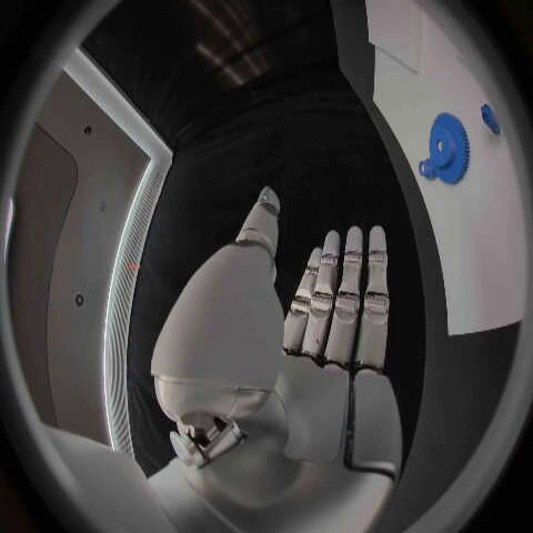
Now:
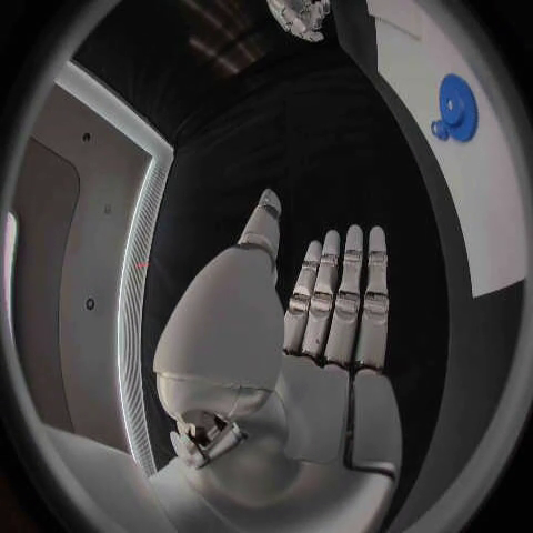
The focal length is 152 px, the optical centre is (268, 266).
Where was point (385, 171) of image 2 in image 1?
[377, 197]
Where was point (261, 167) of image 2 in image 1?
[256, 183]
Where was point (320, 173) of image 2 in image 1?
[313, 195]
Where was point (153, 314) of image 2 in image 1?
[142, 316]
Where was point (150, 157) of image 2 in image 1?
[148, 158]
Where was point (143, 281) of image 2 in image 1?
[134, 283]
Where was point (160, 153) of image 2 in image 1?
[159, 156]
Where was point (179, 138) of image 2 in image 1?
[179, 143]
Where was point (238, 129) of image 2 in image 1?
[236, 142]
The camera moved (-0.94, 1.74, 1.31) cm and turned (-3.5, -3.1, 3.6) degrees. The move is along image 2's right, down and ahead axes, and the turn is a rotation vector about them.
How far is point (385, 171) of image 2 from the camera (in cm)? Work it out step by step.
In image 1: (377, 197)
Lens distortion: too large to triangulate
Depth by eye ≈ 45.5 cm
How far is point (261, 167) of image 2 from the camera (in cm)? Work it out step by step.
In image 1: (256, 183)
Lens distortion: too large to triangulate
Depth by eye ≈ 70.8 cm
